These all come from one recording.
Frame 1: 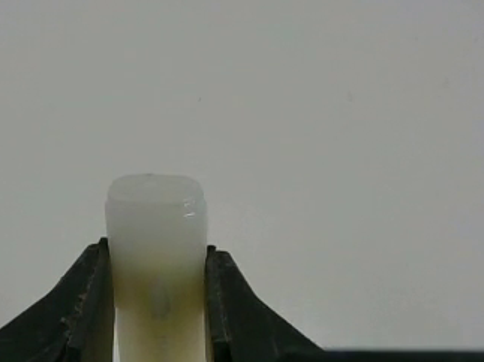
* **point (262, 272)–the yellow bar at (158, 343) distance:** 24.7 centimetres
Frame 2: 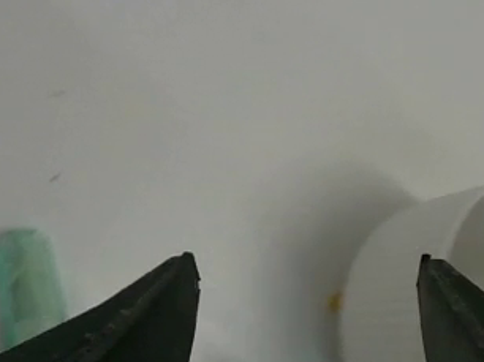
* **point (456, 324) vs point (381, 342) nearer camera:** point (456, 324)
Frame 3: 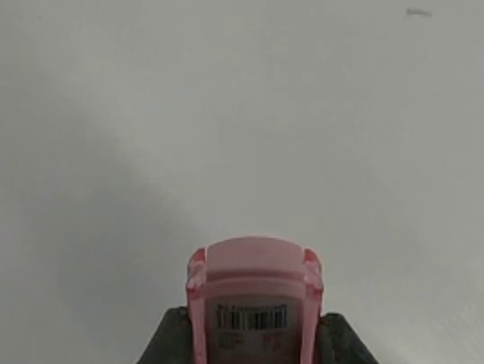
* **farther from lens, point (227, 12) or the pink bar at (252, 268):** point (227, 12)
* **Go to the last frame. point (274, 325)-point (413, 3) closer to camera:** point (274, 325)
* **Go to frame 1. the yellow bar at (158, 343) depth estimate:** 15.0 centimetres
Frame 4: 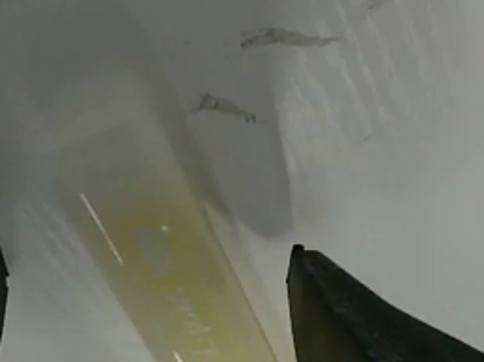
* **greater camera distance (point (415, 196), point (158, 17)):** point (415, 196)
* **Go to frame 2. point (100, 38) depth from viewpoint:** 31.3 centimetres
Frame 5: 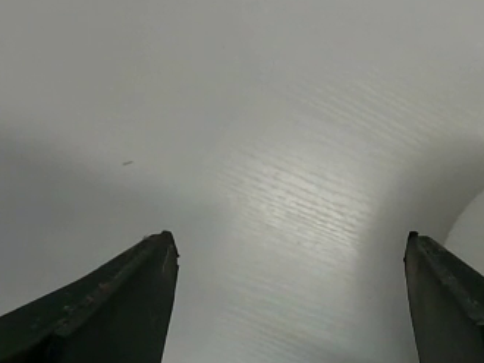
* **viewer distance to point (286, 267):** 31.0 centimetres
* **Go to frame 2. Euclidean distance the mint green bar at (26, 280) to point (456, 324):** 21.4 centimetres
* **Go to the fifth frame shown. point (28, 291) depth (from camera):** 29.2 centimetres
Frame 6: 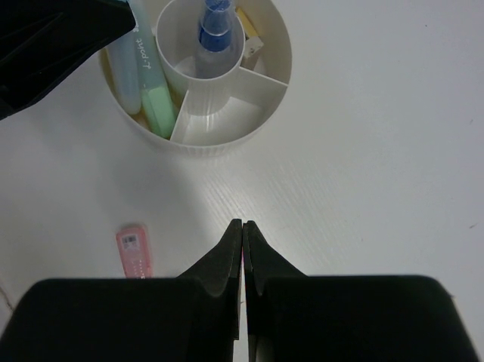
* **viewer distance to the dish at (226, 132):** 32.0 centimetres
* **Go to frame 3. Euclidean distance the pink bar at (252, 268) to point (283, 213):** 20.8 centimetres
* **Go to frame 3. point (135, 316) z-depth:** 32.9 centimetres
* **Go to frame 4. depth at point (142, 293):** 15.7 centimetres
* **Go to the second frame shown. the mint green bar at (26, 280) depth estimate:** 27.2 centimetres
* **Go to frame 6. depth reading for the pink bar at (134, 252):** 29.0 centimetres
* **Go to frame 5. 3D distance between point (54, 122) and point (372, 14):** 17.8 centimetres
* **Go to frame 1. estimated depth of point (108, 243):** 14.2 centimetres
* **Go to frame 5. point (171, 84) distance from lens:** 30.2 centimetres
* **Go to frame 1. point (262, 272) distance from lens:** 39.4 centimetres
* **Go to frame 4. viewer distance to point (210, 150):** 14.3 centimetres
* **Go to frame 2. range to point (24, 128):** 28.8 centimetres
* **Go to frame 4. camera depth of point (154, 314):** 16.1 centimetres
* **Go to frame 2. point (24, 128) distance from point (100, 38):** 5.9 centimetres
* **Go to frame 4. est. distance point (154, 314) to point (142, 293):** 0.7 centimetres
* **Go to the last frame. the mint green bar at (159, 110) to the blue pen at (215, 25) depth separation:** 4.5 centimetres
